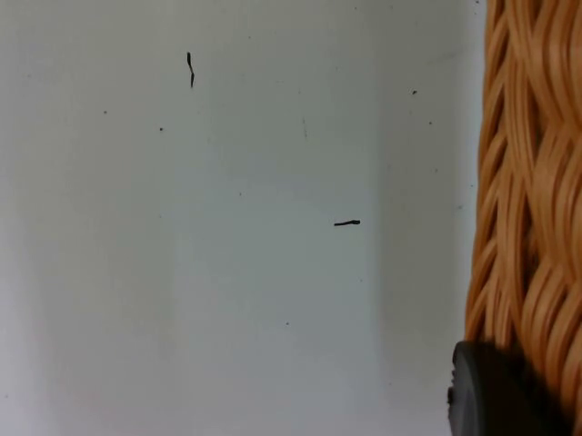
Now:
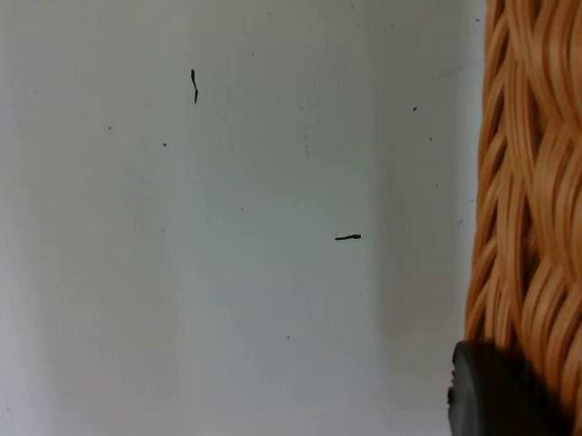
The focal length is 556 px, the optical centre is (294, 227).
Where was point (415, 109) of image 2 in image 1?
[414, 92]
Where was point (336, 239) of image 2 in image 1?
[334, 225]
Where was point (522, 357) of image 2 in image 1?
on the gripper
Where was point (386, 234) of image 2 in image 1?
[385, 221]
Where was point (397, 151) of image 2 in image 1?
[397, 136]
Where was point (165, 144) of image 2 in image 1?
[161, 129]
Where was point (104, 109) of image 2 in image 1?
[98, 94]
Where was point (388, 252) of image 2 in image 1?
[388, 238]
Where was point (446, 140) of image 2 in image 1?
[446, 125]
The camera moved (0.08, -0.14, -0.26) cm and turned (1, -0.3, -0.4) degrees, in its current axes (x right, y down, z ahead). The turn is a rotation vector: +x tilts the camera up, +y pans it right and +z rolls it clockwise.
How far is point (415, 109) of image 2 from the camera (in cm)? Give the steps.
Match in image 1: (414, 92)
Lens distortion: small
Corrected for the turn = (414, 92) rotated by (-1, 0.3, 0.4) degrees = (417, 103)
Disparity in y = 103 − 109 = -6 px, too small to triangulate
Depth ≈ 26.7 cm
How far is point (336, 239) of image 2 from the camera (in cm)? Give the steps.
Match in image 1: (334, 225)
Lens distortion: small
Corrected for the turn = (334, 225) rotated by (-1, 0.3, 0.4) degrees = (337, 235)
Disparity in y = 235 − 239 = -4 px, too small to triangulate
Depth ≈ 26.4 cm
